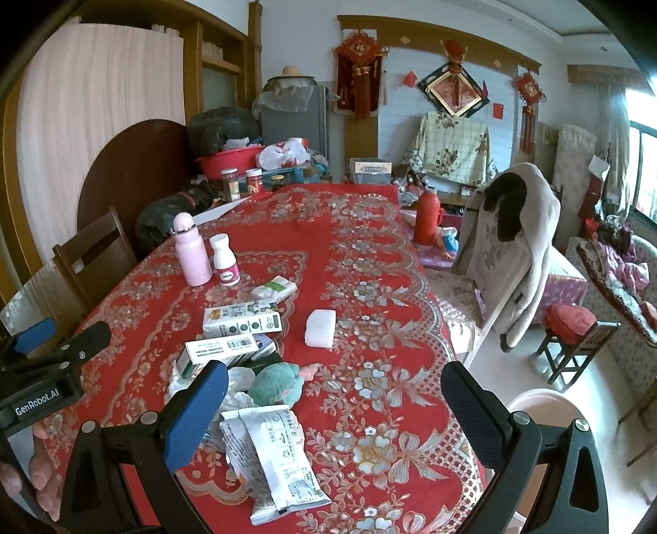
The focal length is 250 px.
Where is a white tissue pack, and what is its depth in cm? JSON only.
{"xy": [320, 327], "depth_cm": 37.4}
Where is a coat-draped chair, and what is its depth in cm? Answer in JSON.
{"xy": [509, 247], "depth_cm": 66.2}
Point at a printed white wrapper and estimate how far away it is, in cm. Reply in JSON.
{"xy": [275, 452], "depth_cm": 20.6}
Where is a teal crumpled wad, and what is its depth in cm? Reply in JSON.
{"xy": [273, 384], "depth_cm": 26.3}
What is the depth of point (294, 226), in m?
0.78
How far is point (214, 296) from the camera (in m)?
0.49
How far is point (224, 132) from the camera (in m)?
1.13
